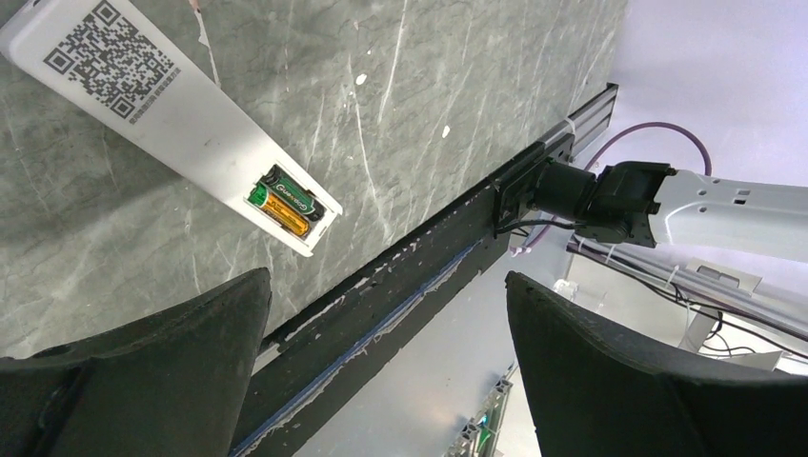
(1) Hey, is the hand aimed at the battery at (278,181) to within about 2 cm?
A) No B) Yes
Solution: A)
(2) How far to the left or right of where the gripper is pointing is the QR label?
A) right 8.5 cm B) left 8.5 cm
Solution: B)
(3) Please estimate how far the battery at (278,181) lies ahead of the gripper tips along its pointing axis.
A) 21.5 cm B) 6.1 cm C) 11.4 cm
Solution: B)
